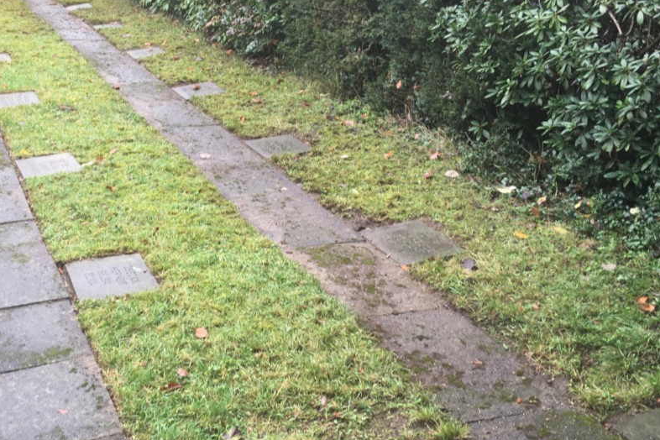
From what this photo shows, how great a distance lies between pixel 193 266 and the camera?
361 cm

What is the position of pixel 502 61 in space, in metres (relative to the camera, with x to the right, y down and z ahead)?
(1.16, -1.06, 4.82)

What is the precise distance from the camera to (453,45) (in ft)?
17.1

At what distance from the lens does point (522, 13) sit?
4.66m

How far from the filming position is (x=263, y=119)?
614cm

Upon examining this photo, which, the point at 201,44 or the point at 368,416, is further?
the point at 201,44

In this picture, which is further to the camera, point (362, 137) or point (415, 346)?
point (362, 137)

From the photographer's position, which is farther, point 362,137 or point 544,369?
point 362,137

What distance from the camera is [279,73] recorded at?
25.1ft

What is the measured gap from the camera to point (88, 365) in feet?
9.22

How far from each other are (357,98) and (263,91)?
3.37 feet

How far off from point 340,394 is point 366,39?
432cm

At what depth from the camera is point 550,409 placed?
2740 mm

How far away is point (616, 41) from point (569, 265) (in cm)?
148

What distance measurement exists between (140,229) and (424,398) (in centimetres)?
197

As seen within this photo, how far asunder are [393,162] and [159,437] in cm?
321

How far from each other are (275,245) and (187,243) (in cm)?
47

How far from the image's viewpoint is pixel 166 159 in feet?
16.7

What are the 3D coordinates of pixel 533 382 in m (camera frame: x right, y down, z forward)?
(0.82, 0.65, 2.90)

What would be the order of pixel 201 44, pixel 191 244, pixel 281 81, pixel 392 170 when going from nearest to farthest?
1. pixel 191 244
2. pixel 392 170
3. pixel 281 81
4. pixel 201 44

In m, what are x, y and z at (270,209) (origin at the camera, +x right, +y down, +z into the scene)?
(-0.37, -0.07, 4.44)

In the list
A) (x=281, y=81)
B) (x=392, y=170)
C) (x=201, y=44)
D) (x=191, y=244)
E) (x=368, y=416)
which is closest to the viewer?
(x=368, y=416)

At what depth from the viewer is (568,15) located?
14.9 feet
